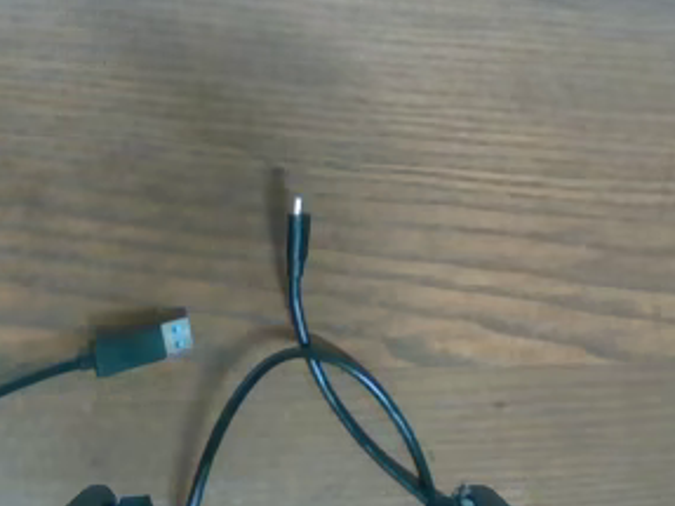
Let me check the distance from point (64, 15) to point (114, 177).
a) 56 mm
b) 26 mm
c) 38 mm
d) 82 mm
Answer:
d
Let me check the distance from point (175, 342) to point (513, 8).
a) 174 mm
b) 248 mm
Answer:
b
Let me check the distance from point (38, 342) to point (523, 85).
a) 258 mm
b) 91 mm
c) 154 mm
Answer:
a
